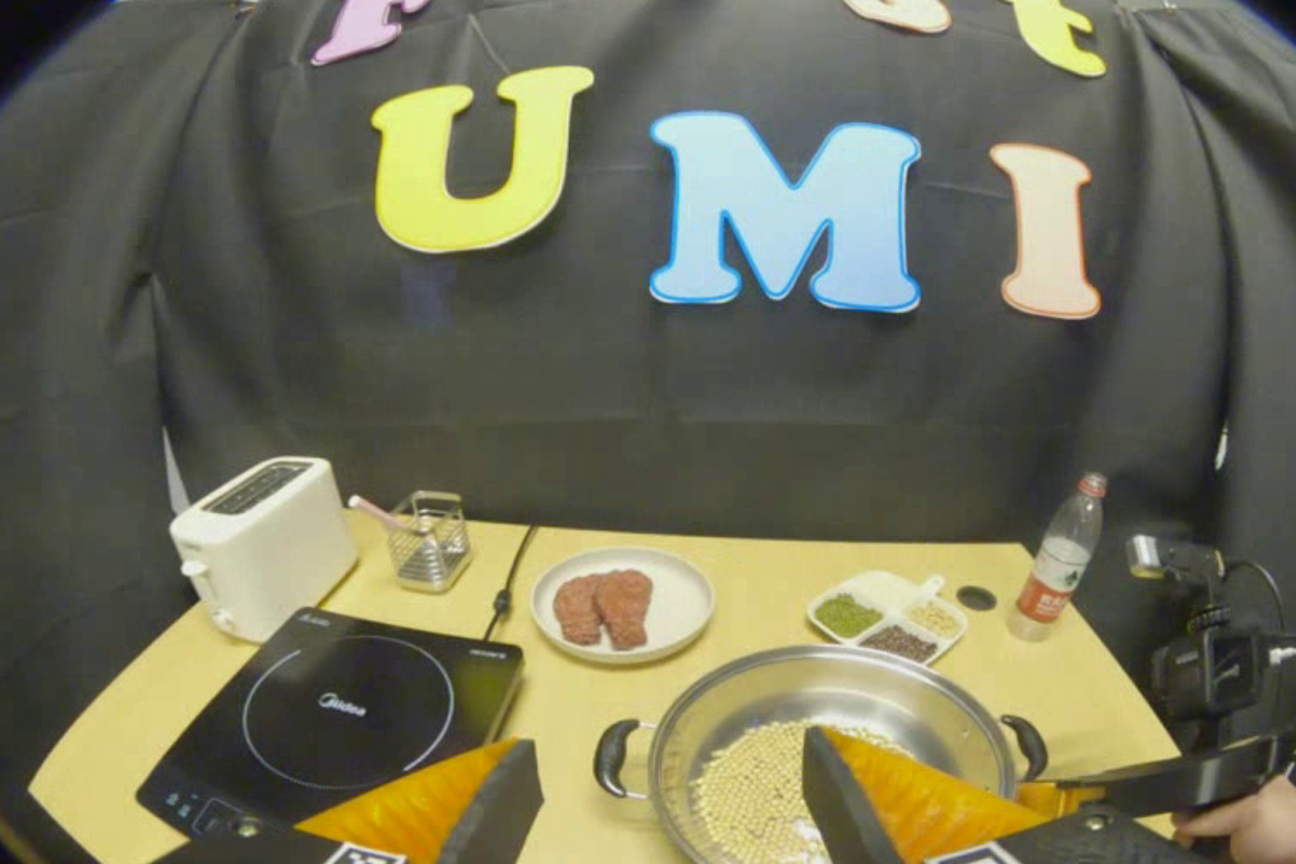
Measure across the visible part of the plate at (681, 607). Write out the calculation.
Actual size ~ 22.8 cm
Edge pixels: (531, 605), (714, 605)
Size in the image = 714 - 531 = 183 px
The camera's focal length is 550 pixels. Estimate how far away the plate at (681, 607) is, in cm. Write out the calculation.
Distance = focal length * actual size / size in the image = 550 * 22.8 / 183 = 68.5 cm
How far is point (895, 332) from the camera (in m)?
0.740
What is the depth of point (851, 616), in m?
0.643
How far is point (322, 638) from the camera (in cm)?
48.8
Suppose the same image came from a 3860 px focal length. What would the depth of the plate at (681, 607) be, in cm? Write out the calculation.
Distance = focal length * actual size / size in the image = 3860 * 22.8 / 183 = 480.9 cm
